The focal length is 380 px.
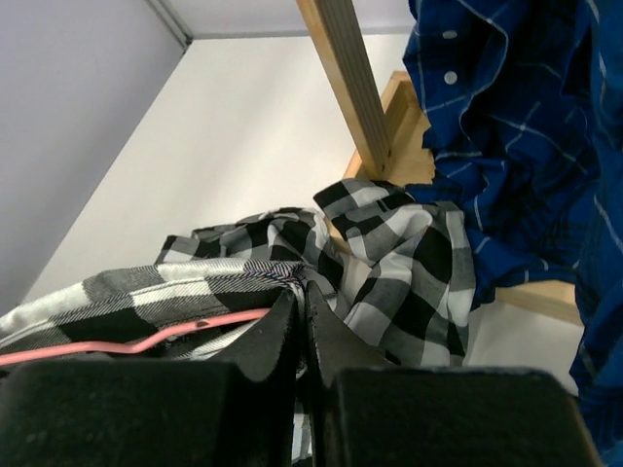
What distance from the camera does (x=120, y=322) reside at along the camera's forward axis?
0.15m

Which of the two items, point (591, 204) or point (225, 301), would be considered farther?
point (591, 204)

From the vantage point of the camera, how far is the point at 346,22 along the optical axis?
0.30 meters

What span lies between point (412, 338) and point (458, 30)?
10.27 inches

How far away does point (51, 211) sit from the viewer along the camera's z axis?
0.70 metres

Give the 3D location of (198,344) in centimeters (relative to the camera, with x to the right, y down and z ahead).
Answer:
(-4.6, 4.4, 15.4)

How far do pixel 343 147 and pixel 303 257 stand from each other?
182 millimetres

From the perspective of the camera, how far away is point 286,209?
1.451 ft

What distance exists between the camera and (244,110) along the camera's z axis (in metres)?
0.64

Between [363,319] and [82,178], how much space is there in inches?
26.37

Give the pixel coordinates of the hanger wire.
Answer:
[146,341]

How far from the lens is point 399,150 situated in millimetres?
480

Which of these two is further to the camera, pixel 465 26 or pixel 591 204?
pixel 465 26

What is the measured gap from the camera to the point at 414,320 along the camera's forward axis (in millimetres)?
313

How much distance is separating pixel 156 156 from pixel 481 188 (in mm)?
543

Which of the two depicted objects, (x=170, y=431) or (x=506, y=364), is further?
(x=506, y=364)

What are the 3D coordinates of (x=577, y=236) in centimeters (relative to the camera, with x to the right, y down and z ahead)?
(19.4, 0.0, 27.5)

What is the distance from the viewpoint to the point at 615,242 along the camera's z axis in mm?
145
